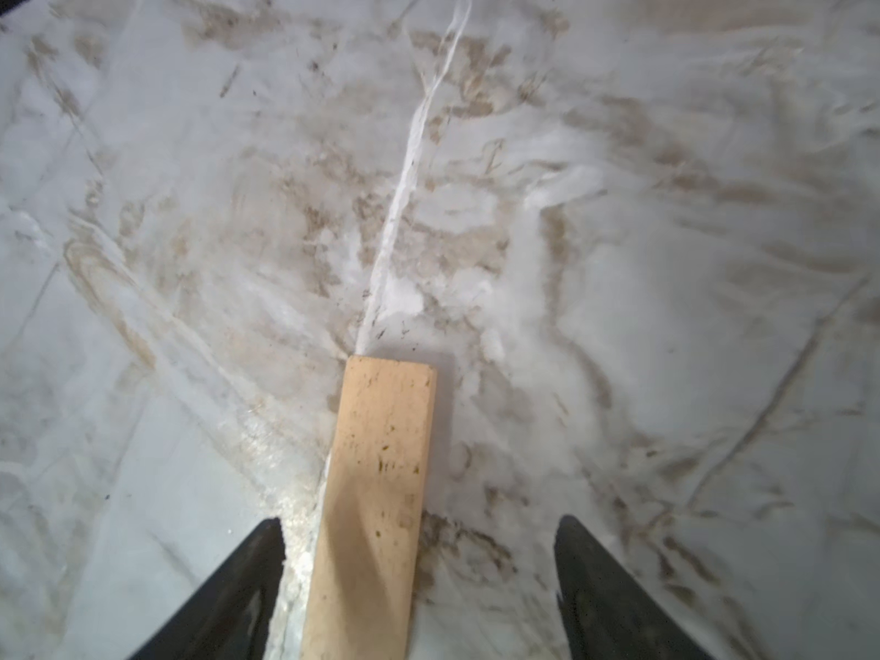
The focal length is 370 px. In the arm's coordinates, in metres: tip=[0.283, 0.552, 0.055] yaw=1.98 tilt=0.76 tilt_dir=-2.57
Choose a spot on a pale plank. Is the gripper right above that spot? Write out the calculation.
Pale plank: at (378, 485)
Where the gripper would land: (434, 518)
Offset right in the picture ≈ -0.016 m
Offset up in the picture ≈ 0.010 m
Picture right, in the arm's axes = (cos(yaw), sin(yaw)) = (cos(1.98), sin(1.98)) = (-0.398, 0.917)
Picture up, in the arm's axes = (-sin(yaw), cos(yaw)) = (-0.917, -0.398)
Move = offset right × picture right + offset up × picture up = -0.016 × (-0.398, 0.917) + 0.010 × (-0.917, -0.398) = (-0.003, -0.019) m
Goal = tip + move = (0.283, 0.552) + (-0.003, -0.019) = (0.280, 0.533) m
Length of the move = √((-0.003)² + (-0.019)²) = 0.019 m
Lined up (within 0.02 m)? 0.019 < 0.02, so yes
